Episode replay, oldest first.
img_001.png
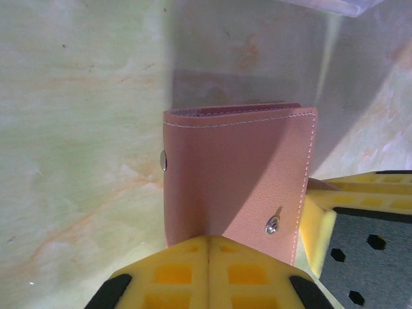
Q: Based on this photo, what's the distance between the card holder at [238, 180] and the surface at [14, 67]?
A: ~7.4 centimeters
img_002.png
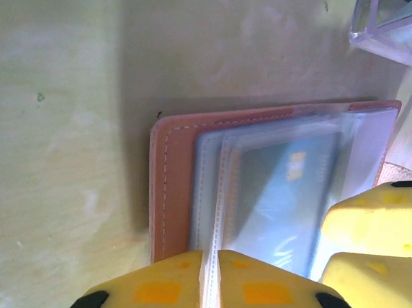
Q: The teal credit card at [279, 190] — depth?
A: ~10.8 centimeters
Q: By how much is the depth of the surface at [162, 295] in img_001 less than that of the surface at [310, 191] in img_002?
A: 6.6 centimeters
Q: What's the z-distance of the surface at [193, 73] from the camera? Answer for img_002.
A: ~8.0 centimeters
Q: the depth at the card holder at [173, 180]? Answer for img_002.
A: ~8.0 centimeters
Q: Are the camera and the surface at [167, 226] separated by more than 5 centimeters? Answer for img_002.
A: Yep
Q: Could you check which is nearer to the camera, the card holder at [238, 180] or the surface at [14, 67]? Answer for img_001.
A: The surface at [14, 67]
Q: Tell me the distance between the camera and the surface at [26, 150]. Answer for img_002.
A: ~6.0 centimeters
